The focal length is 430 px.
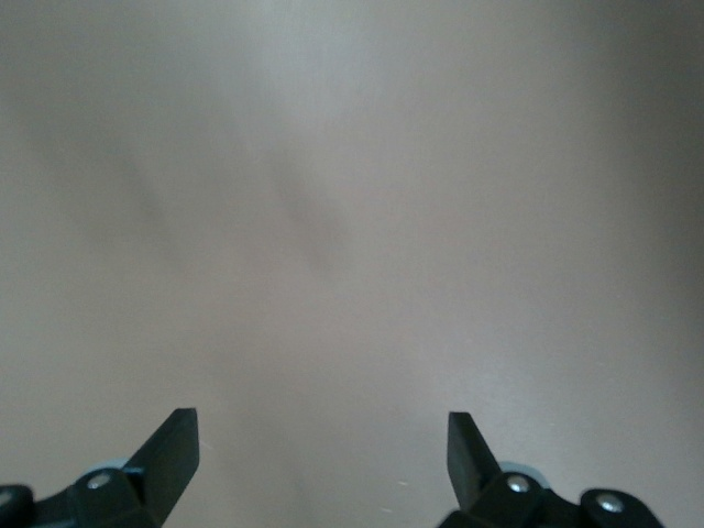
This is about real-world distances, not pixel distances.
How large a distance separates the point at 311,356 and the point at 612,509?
0.21 m

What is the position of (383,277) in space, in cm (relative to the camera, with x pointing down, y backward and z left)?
(0.8, -28.3, -1.9)

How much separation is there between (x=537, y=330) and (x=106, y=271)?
0.956ft

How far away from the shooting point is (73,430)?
0.950 feet

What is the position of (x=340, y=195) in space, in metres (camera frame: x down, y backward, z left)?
(-0.046, -0.278, 0.009)

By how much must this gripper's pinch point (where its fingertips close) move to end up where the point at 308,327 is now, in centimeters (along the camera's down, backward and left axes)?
(-1.9, -12.1, 2.0)

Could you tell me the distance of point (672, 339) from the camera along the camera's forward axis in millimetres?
290

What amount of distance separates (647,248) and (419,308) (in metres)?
0.16

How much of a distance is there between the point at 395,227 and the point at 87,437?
10.04 inches

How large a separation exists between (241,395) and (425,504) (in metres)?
0.15

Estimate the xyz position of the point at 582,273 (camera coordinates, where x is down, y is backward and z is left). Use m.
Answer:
(0.005, -0.285, -0.153)

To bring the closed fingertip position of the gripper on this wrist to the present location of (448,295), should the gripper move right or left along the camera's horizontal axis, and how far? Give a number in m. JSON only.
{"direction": "right", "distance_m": 0.073}

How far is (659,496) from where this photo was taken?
30.0 cm

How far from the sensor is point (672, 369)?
0.29 metres

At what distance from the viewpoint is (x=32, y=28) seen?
0.870ft

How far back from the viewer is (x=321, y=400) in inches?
11.42

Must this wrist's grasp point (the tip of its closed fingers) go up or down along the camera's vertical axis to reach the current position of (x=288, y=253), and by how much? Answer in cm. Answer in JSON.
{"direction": "up", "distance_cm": 6.8}

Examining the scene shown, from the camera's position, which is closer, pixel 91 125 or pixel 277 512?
pixel 91 125

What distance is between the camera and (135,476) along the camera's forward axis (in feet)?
0.37

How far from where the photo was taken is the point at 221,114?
0.892 feet

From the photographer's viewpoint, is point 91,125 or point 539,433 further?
point 539,433

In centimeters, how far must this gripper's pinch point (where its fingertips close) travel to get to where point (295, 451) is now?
15.0

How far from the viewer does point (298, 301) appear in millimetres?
283

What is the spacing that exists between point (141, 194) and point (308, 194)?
0.357 feet
